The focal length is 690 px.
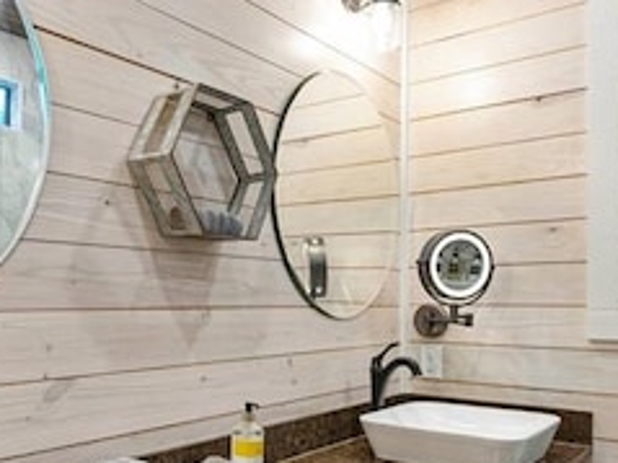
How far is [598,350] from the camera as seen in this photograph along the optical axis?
2.05 m

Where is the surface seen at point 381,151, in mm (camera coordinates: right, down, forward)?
(207, -240, 2280)

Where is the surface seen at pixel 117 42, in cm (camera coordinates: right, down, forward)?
(-39, -37, 137)

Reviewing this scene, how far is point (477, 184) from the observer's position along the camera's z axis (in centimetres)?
227

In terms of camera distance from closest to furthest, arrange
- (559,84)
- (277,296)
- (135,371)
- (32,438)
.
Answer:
1. (32,438)
2. (135,371)
3. (277,296)
4. (559,84)

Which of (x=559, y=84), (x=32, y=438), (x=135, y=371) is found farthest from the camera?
(x=559, y=84)

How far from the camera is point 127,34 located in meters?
1.40

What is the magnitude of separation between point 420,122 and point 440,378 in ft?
2.77

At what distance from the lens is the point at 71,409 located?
3.96 feet

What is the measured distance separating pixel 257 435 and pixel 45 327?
0.50 m

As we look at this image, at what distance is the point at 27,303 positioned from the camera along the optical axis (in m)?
1.15

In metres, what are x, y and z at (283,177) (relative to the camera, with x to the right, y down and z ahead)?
(-0.08, -0.13, 1.83)

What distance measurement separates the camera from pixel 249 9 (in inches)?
69.2

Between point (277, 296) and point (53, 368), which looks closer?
point (53, 368)

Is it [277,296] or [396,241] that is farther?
[396,241]

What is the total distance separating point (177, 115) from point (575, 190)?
4.10 feet

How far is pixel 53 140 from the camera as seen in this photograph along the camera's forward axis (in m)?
1.22

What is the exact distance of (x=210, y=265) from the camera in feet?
5.11

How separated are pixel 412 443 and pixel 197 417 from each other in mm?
570

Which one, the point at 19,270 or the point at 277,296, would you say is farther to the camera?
the point at 277,296

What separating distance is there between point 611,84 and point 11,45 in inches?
63.5

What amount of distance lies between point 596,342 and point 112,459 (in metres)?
1.42

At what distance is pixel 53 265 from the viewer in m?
1.20
